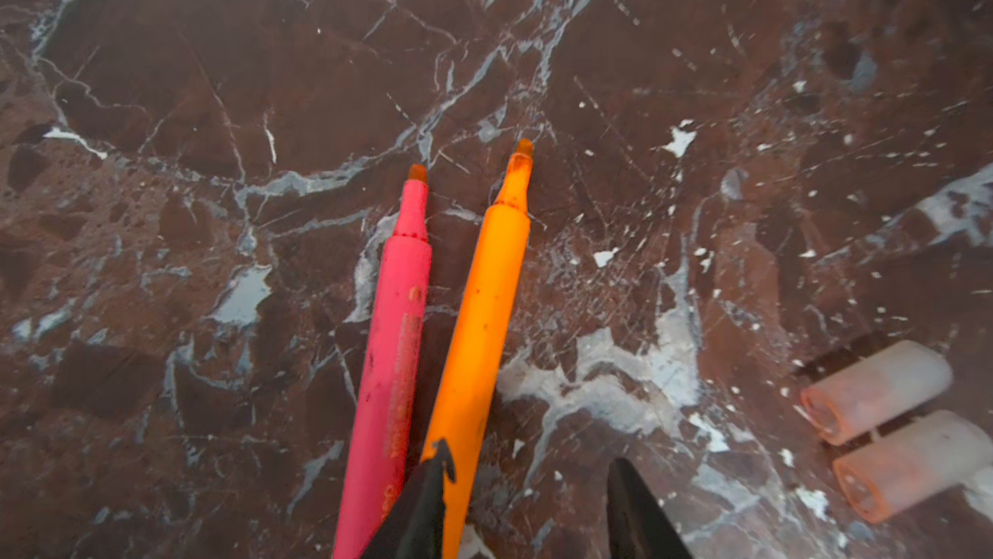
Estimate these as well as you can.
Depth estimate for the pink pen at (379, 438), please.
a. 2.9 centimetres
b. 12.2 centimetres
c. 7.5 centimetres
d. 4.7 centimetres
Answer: b. 12.2 centimetres
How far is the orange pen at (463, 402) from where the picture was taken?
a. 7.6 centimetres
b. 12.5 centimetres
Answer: b. 12.5 centimetres
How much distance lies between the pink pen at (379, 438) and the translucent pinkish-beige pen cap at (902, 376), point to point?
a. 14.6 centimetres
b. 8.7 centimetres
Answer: a. 14.6 centimetres
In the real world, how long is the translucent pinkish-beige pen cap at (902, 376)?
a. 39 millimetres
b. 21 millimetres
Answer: a. 39 millimetres
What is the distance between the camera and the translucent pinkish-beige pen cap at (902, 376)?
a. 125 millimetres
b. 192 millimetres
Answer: a. 125 millimetres
